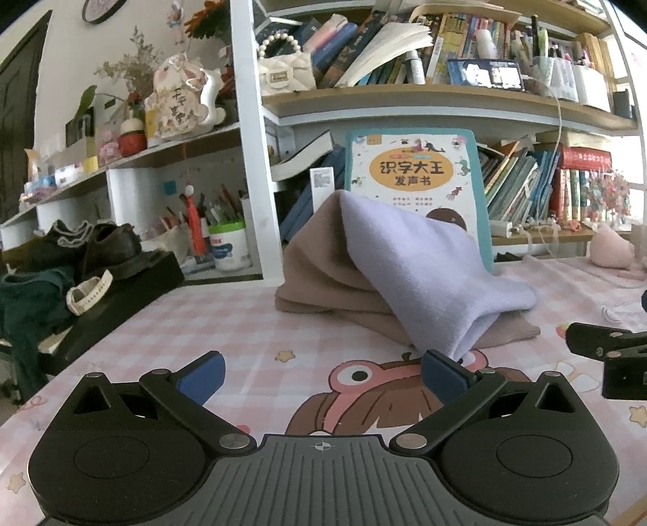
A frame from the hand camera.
<question>Give the pixel coordinates of a lilac cloth.</question>
<answer>(420, 267)</answer>
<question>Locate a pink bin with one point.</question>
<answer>can't see any pink bin</answer>
<question>Given the spot at pixel (406, 324) and the spot at pixel (214, 157), return the one farther from the camera.</question>
<answer>the spot at pixel (214, 157)</answer>
<question>Measure how far the spot at pixel (273, 471) and the folded tan-brown garment located at (319, 275) are from each other.</question>
<answer>roughly 29.8 cm</answer>
